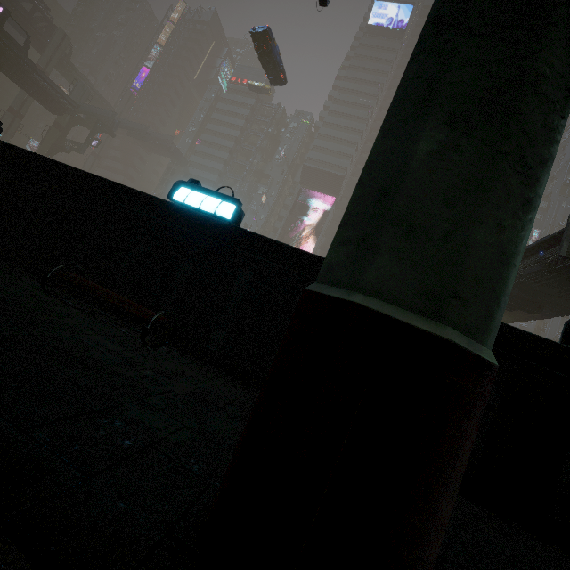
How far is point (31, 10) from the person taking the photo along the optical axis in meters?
47.8

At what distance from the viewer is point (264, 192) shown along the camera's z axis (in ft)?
205

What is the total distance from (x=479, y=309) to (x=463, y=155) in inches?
24.6

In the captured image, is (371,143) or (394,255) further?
(371,143)

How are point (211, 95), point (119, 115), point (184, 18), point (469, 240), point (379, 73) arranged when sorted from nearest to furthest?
point (469, 240), point (379, 73), point (119, 115), point (211, 95), point (184, 18)

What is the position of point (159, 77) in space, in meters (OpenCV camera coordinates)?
(-32.60, -54.18, 74.25)

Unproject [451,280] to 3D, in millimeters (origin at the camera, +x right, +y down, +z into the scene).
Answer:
(626, -15, 1068)

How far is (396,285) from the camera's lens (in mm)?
1100

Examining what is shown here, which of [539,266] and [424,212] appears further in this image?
[539,266]

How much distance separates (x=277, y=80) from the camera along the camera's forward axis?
2455 centimetres

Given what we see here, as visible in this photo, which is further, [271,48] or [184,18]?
[184,18]

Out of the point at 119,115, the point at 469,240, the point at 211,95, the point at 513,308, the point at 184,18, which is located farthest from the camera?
the point at 184,18

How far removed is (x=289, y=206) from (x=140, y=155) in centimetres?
4444

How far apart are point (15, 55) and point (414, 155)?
5535 cm

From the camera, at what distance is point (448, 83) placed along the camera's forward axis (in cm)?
124

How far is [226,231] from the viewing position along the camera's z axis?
172 inches

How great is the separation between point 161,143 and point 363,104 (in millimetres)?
45011

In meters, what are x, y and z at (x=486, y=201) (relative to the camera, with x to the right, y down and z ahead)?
(0.78, -0.32, 1.11)

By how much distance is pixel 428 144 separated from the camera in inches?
47.0

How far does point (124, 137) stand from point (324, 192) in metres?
56.6

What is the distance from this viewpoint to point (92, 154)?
6406cm

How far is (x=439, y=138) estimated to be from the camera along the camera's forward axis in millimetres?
1191

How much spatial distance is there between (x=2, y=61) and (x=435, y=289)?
2191 inches
